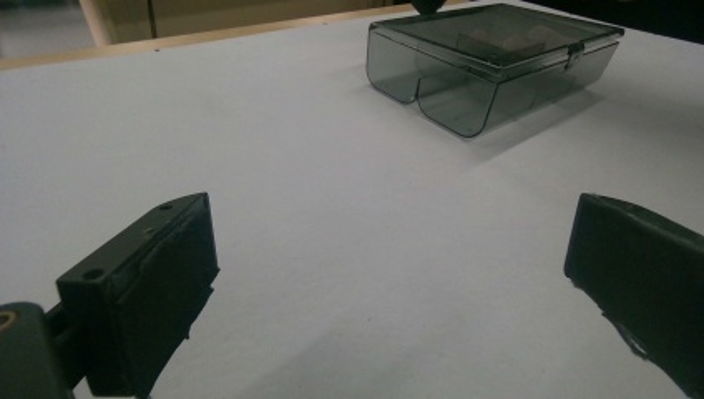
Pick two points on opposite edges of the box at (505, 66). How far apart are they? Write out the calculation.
Real size ≈ 21.2 cm
Opposite edges: (373, 86), (614, 50)
Size in pixels = sqrt((614 - 373)^2 + (86 - 50)^2) = 244 px
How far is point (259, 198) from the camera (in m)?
0.193
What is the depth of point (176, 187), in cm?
19.7
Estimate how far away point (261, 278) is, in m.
0.153
